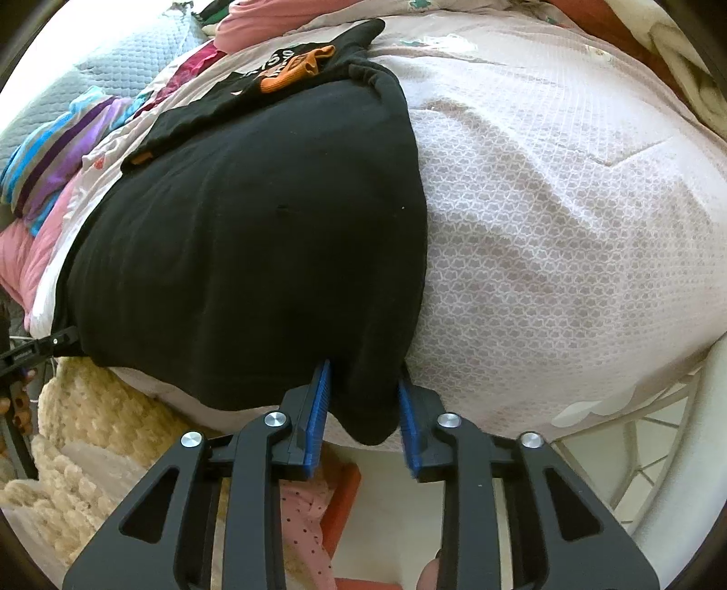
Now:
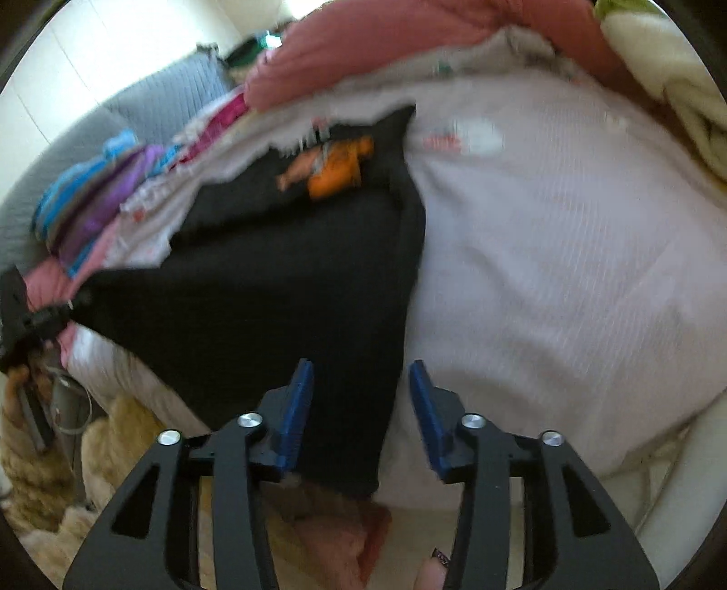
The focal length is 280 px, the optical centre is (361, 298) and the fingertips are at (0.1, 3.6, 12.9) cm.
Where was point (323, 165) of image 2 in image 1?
[280, 68]
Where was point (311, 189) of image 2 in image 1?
[264, 85]
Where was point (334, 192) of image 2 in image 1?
[288, 83]
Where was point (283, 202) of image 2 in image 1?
[233, 100]
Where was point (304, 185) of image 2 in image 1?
[257, 84]
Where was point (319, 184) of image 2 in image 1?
[273, 80]
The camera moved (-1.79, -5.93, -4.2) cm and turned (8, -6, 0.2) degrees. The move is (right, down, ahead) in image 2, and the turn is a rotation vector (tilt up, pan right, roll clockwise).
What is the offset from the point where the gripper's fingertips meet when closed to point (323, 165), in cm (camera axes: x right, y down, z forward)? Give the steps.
Same point in image 1: (280, 68)
Lens distortion: too large to triangulate
Estimated depth ~ 29.7 cm
Right of the camera ~ -4.4 cm
Down from the camera ~ -15.5 cm
From the fingertips = (right, down, depth) - fingertips = (-4.4, -15.5, 29.7) - (0.1, 3.6, 12.9) = (-4.5, -19.1, 16.8) cm
Would the fingertips close on that exact spot? no
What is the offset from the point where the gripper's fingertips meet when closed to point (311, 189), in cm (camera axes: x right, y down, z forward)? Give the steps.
Same point in image 1: (264, 85)
Lens distortion: too large to triangulate
Estimated depth ~ 26.5 cm
Right of the camera ~ -5.0 cm
Down from the camera ~ -11.1 cm
From the fingertips = (right, down, depth) - fingertips = (-5.0, -11.1, 26.5) - (0.1, 3.6, 12.9) = (-5.1, -14.7, 13.6) cm
Would the fingertips close on that exact spot? no
